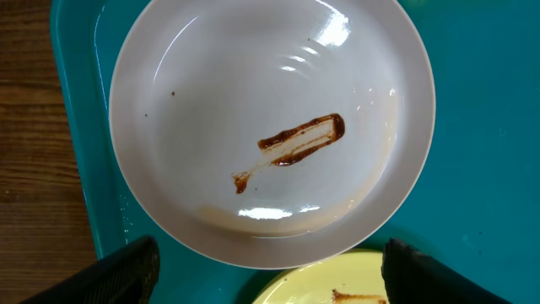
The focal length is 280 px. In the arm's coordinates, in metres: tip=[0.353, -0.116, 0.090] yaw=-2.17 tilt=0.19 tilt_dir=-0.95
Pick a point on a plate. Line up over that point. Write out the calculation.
Plate: at (272, 97)
Where the gripper would land: (262, 167)
Error right in the picture ≈ 0.007 m
Error up in the picture ≈ 0.045 m
Picture right, in the arm's axes = (cos(yaw), sin(yaw)) = (cos(-2.17), sin(-2.17)) = (-0.564, -0.826)
Picture up, in the arm's axes = (-sin(yaw), cos(yaw)) = (0.826, -0.564)
Move = error right * picture right + error up * picture up = 0.007 * (-0.564, -0.826) + 0.045 * (0.826, -0.564) = (0.033, -0.031) m
Goal = tip + move = (0.353, -0.116) + (0.033, -0.031) = (0.386, -0.147) m
Distance to move = sqrt(0.033^2 + (-0.031)^2) = 0.045 m
Lined up before the move (within 0.02 m)? 0.045 >= 0.02, so no
